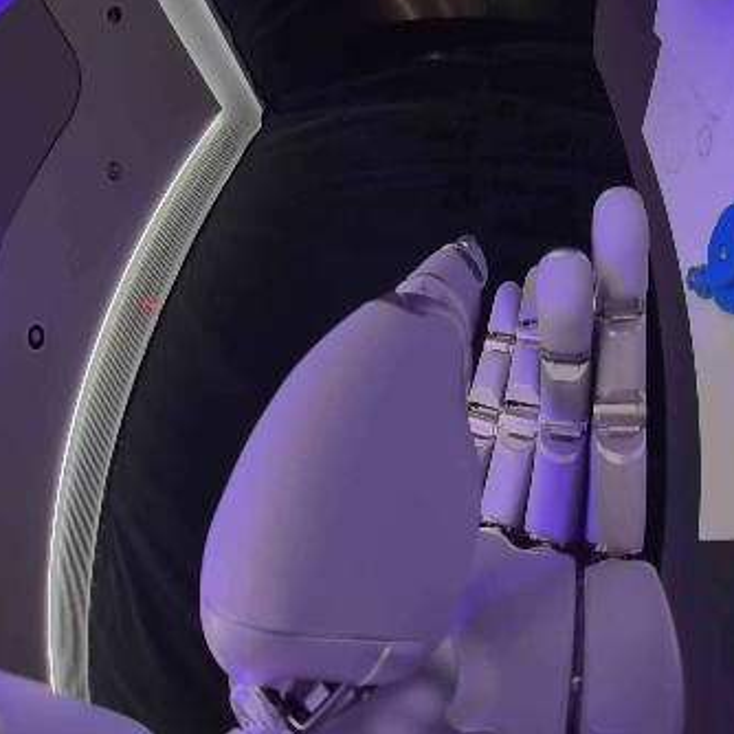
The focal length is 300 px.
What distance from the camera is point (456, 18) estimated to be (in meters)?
0.923

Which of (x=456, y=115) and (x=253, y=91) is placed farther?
(x=253, y=91)

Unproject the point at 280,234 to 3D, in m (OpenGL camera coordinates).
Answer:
(-0.338, 0.398, -1.073)

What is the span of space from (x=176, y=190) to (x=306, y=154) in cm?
70.6

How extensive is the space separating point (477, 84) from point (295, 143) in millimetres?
873

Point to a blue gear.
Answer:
(730, 247)

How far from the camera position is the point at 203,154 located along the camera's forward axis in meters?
1.355

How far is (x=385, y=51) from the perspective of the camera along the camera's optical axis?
116.4 centimetres

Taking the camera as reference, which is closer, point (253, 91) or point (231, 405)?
point (231, 405)

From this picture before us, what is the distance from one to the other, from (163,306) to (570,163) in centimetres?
168.7

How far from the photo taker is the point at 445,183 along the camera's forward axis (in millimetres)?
843

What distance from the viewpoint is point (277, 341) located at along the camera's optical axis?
0.897m

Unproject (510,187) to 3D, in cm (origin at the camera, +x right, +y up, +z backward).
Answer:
(41.5, 42.8, -74.6)

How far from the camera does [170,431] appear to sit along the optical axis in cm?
96.5

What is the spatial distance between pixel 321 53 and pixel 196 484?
1.699 meters

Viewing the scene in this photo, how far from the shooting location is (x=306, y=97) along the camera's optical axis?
4.763ft

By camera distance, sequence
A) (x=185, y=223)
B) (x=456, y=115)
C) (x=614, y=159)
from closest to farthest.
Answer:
(x=614, y=159) → (x=456, y=115) → (x=185, y=223)

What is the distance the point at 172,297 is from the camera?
123.7cm
